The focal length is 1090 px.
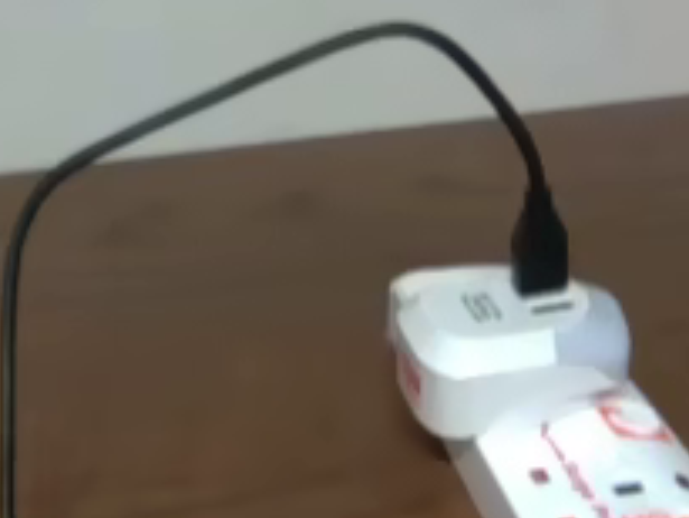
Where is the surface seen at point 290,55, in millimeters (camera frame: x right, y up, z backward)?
(-32, 110, -603)

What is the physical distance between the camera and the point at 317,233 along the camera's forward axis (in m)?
0.53

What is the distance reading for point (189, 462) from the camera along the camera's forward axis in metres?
0.38

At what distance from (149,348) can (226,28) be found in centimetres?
21.9

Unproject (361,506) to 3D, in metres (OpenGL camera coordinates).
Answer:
(0.004, -0.081, -0.358)

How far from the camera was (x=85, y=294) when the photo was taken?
0.48 meters

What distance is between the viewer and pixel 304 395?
1.348 ft

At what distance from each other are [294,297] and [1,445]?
0.15m

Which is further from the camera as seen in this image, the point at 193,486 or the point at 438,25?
the point at 438,25

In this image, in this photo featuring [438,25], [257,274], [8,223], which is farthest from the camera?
[438,25]

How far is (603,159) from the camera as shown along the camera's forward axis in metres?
0.59

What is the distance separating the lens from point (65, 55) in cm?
57.5

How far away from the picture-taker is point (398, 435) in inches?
15.36

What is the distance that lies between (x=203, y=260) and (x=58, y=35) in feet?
0.53

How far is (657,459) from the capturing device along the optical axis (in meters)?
0.34

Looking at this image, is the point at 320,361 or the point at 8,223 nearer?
the point at 320,361

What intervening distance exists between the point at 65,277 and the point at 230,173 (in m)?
0.13
